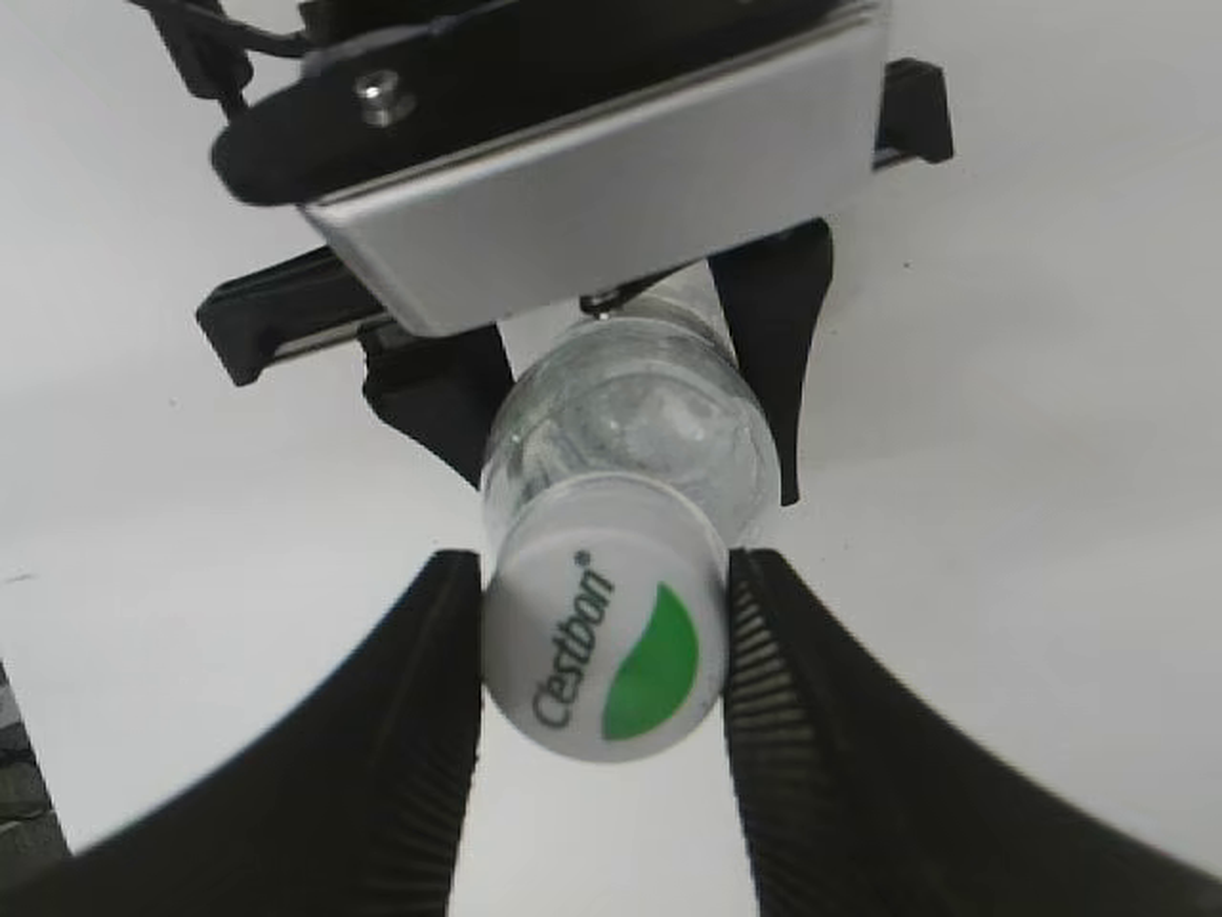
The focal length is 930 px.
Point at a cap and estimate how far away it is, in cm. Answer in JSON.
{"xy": [602, 646], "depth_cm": 11.7}
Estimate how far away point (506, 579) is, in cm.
11.6
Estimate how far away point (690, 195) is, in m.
0.114
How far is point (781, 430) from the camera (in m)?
0.218
